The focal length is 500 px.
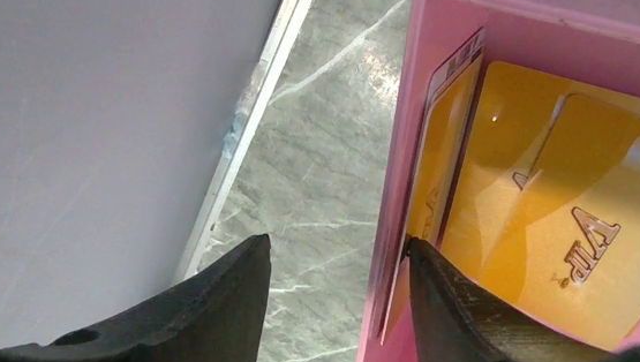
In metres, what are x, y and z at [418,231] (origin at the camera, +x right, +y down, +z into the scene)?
(0.028, 0.014, 0.141)

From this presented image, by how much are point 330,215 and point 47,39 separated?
131 millimetres

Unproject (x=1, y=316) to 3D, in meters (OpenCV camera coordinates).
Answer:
(-0.131, 0.056, 0.213)

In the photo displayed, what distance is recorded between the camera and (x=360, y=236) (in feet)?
0.744

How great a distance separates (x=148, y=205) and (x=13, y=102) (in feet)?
0.410

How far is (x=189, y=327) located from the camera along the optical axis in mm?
86

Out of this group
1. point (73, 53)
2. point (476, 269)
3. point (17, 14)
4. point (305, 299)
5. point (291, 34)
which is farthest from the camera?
point (305, 299)

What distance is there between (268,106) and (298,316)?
12.3cm

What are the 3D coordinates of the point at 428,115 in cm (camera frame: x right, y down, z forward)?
(2.6, -1.5, 11.7)

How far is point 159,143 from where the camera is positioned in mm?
231

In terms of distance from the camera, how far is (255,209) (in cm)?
25.3

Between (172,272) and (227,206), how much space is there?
124mm

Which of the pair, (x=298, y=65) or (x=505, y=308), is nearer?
(x=505, y=308)

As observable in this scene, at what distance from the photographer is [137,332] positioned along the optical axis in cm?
7.9

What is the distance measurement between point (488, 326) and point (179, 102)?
0.176 metres

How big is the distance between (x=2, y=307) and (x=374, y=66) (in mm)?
177

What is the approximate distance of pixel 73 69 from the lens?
153 millimetres

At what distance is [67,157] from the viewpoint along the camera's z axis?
17.9 centimetres

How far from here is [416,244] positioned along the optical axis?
0.135 metres

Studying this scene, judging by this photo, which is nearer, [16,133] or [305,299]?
[16,133]

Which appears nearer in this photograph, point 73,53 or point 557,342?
point 557,342

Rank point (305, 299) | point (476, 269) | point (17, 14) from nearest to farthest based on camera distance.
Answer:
point (17, 14), point (476, 269), point (305, 299)

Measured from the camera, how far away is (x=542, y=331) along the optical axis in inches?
3.05
